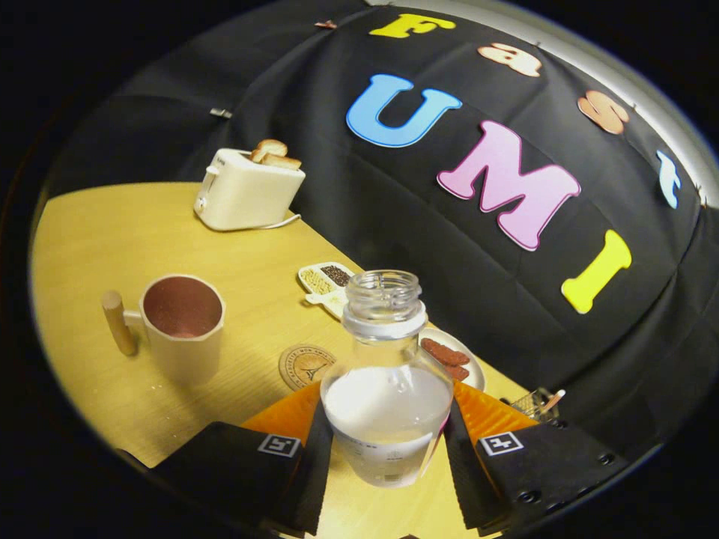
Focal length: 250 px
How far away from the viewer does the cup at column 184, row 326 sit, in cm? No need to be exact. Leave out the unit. 21
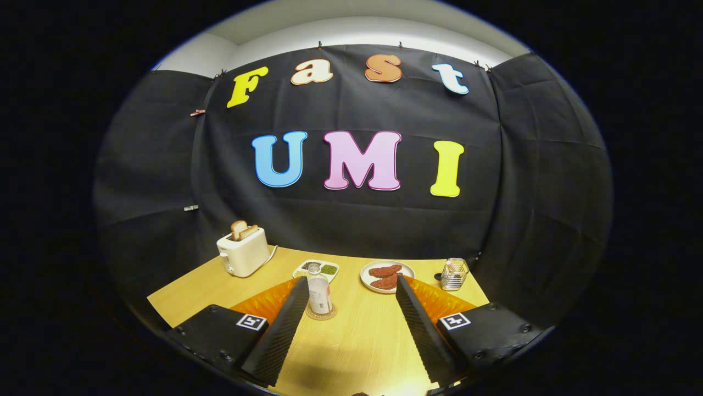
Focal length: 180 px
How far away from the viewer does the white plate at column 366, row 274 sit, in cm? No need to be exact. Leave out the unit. 62
